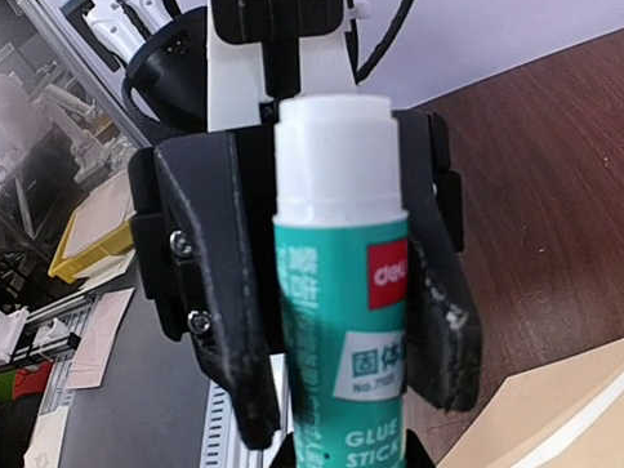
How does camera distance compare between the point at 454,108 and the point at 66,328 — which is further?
the point at 66,328

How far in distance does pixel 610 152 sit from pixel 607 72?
0.181 m

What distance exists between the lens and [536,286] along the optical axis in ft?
1.275

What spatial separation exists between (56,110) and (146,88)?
1332mm

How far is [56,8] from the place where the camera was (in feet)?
1.946

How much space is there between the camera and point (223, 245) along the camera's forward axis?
0.074 metres

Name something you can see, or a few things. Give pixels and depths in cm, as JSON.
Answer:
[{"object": "teal glue stick", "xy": [342, 337], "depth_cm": 5.5}, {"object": "envelope", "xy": [593, 453], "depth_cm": 26.5}]

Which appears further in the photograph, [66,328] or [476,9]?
[66,328]

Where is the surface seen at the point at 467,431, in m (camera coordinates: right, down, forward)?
(0.131, 0.172, 0.336)

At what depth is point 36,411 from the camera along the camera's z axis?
71.2cm

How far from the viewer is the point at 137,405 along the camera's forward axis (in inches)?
22.22

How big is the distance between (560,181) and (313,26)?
1.472 feet

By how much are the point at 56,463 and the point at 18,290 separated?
272.4cm

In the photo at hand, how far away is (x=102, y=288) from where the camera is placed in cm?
83.2

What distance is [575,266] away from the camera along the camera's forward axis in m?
0.377

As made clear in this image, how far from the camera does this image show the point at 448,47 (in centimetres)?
67.3

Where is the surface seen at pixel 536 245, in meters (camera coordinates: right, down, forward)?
(0.235, 0.014, 0.417)

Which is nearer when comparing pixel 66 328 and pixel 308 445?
pixel 308 445
